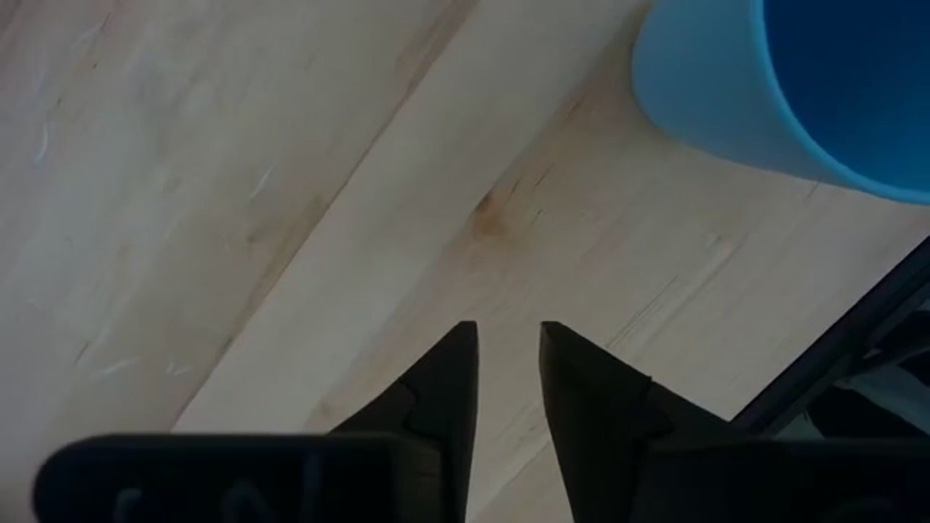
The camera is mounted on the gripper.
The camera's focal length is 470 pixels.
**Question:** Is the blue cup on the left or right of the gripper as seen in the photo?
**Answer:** I'm going with right.

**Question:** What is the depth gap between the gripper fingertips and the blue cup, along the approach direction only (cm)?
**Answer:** That'd be 5.0 centimeters.

